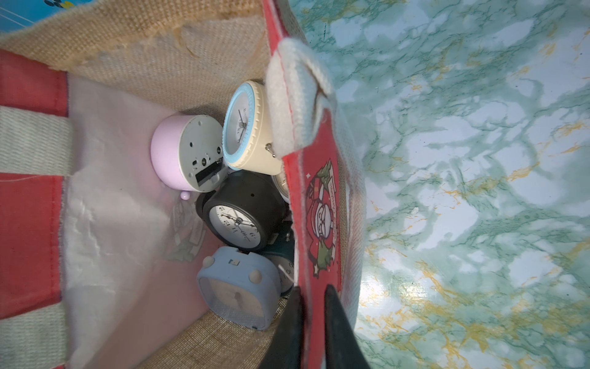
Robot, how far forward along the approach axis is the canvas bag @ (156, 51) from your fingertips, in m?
0.088 m
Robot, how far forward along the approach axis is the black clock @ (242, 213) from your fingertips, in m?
0.123 m
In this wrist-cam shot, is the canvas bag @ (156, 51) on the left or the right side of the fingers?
Left
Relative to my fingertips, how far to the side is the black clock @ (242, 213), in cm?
6.6 cm to the left
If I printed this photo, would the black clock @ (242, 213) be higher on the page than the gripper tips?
Yes
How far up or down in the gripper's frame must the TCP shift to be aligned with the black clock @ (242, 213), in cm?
4.0 cm down
